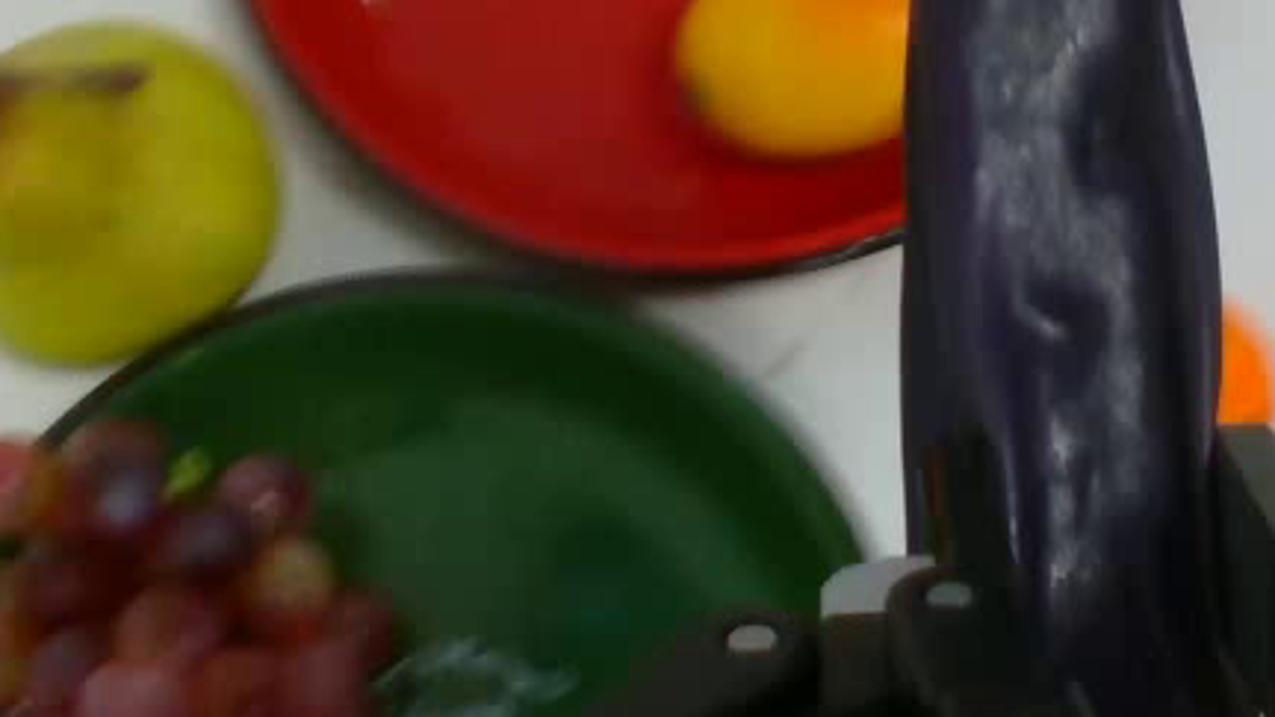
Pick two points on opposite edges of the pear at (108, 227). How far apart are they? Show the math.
Real span ≈ 7.3 cm
Edges: (26, 43), (160, 342)
Span in the image = √((160 − 26)² + (342 − 43)²) = 328 px
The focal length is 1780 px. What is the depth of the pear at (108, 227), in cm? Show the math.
Distance from the camera = focal length × real span / span in the image = 1780 × 7.3 / 328 = 39.6 cm
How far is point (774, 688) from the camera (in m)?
0.138
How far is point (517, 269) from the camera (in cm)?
43.2
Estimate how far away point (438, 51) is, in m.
0.439
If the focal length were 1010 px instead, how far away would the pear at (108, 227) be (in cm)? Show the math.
Distance from the camera = focal length × real span / span in the image = 1010 × 7.3 / 328 = 22.5 cm
